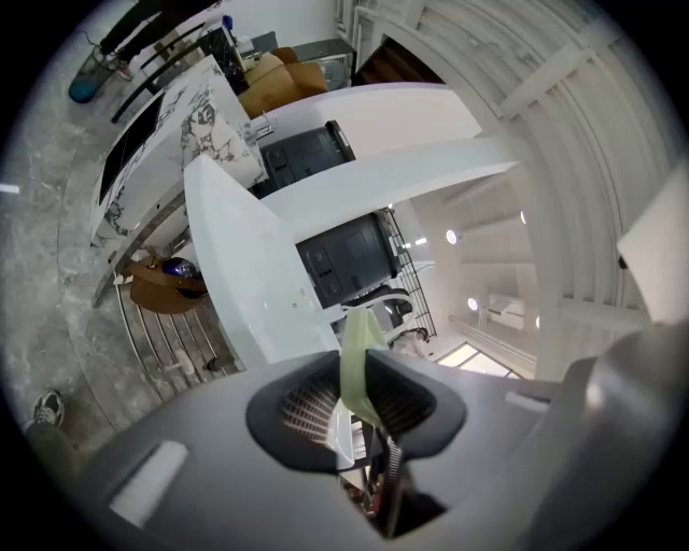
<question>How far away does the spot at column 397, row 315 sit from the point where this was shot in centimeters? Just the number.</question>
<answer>148.2</answer>
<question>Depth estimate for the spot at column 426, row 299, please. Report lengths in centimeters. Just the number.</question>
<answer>588.7</answer>
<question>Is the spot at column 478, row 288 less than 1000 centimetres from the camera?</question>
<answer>yep</answer>
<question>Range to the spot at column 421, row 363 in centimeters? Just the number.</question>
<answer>8.0</answer>
